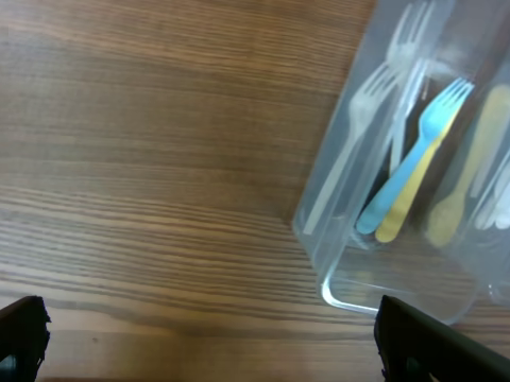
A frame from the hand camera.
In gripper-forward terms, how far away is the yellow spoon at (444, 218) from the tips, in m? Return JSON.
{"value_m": 0.235}

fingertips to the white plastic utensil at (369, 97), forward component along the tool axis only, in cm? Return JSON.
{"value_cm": 24.1}

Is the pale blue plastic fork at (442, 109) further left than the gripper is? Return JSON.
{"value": false}

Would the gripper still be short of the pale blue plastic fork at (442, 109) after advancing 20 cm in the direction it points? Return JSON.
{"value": true}

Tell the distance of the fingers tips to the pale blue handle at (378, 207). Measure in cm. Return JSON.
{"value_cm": 29.4}

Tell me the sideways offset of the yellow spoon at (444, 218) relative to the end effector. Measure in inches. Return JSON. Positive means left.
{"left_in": -9.4}

